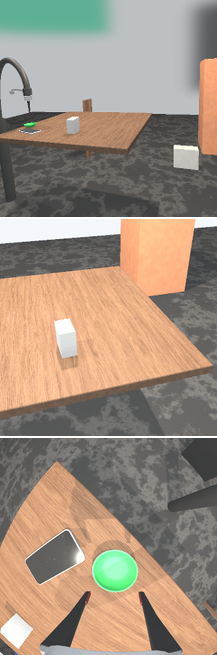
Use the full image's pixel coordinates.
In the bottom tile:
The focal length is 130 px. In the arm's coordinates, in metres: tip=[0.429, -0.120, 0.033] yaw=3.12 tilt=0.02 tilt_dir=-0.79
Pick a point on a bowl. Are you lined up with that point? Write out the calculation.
Bowl: pixel (114, 571)
Going straight down, the gripper lands at: (117, 570)
Error right in the image ≈ -0.004 m
Error up in the image ≈ -0.002 m
Image right, in the arm's axes = (cos(yaw), sin(yaw)) = (cos(3.12), sin(3.12)) = (-1.000, 0.022)
Image up, in the arm's axes = (-sin(yaw), cos(yaw)) = (-0.022, -1.000)
Move = error right · image right + error up · image up = -0.004 · (-1.000, 0.022) + (-0.002) · (-0.022, -1.000) = (0.004, 0.002) m
Goal = tip + move = (0.429, -0.120) + (0.004, 0.002) = (0.433, -0.118) m
Distance to move = √(0.004² + 0.002²) = 0.004 m
Lined up (within 0.02 m)? 0.004 < 0.02, so yes
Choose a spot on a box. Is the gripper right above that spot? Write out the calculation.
Box: pixel (16, 630)
Going straight down, the gripper lands at: (117, 570)
Error right in the image ≈ -0.320 m
Error up in the image ≈ -0.211 m
Image right, in the arm's axes = (cos(yaw), sin(yaw)) = (cos(3.12), sin(3.12)) = (-1.000, 0.022)
Image up, in the arm's axes = (-sin(yaw), cos(yaw)) = (-0.022, -1.000)
Move = error right · image right + error up · image up = -0.320 · (-1.000, 0.022) + (-0.211) · (-0.022, -1.000) = (0.325, 0.204) m
Goal = tip + move = (0.429, -0.120) + (0.325, 0.204) = (0.754, 0.084) m
Distance to move = √(0.325² + 0.204²) = 0.384 m
Lined up (within 0.02 m)? 0.384 ≥ 0.02, so no
